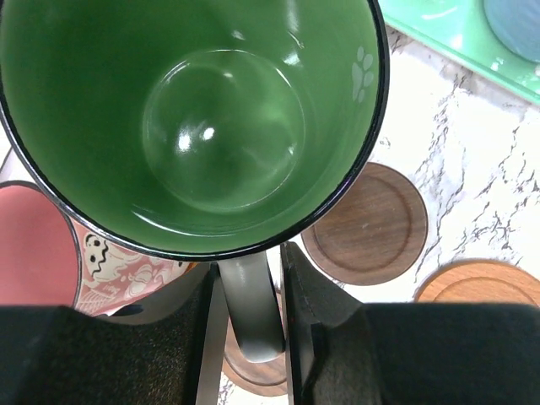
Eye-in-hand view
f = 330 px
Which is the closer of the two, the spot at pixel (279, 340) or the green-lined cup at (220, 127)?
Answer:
That's the spot at pixel (279, 340).
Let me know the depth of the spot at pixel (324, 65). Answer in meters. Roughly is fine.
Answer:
Approximately 0.12 meters.
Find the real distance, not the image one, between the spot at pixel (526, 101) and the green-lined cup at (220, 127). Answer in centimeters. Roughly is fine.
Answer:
About 20 centimeters, straight-line.
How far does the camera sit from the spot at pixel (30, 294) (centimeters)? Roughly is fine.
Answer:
It's about 20 centimeters away.
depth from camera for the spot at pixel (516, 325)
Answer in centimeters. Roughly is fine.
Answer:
About 3 centimeters from the camera.
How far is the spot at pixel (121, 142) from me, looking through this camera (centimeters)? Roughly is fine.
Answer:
Estimated at 13 centimeters.
